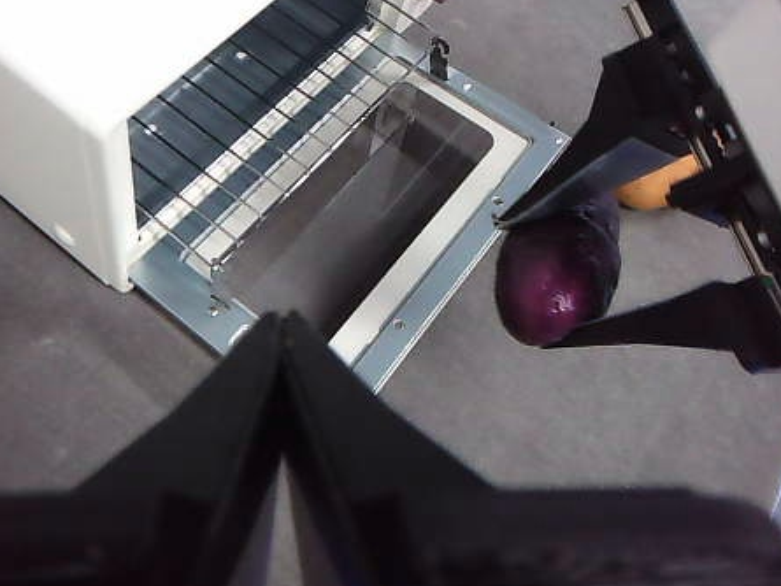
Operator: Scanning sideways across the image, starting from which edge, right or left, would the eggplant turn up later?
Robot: left
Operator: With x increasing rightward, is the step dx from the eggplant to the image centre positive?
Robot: no
